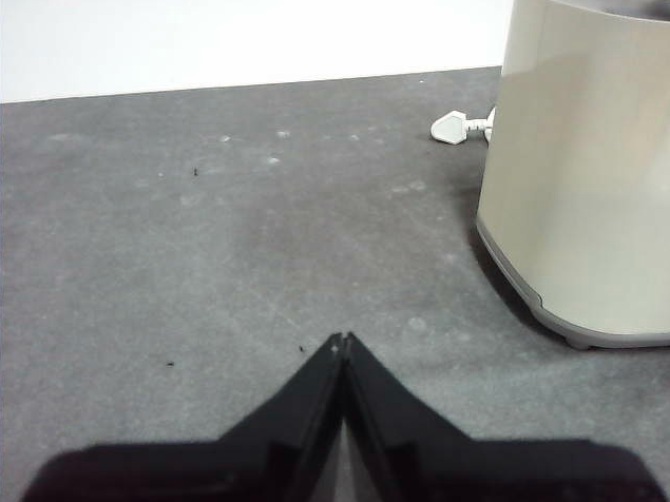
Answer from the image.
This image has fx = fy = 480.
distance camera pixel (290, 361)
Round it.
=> 27 cm
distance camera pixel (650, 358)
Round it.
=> 26 cm
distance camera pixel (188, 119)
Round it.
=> 59 cm
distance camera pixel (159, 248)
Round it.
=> 36 cm
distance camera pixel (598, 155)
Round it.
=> 21 cm
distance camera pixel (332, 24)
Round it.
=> 68 cm
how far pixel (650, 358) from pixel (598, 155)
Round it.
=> 13 cm
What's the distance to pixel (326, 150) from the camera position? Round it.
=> 50 cm
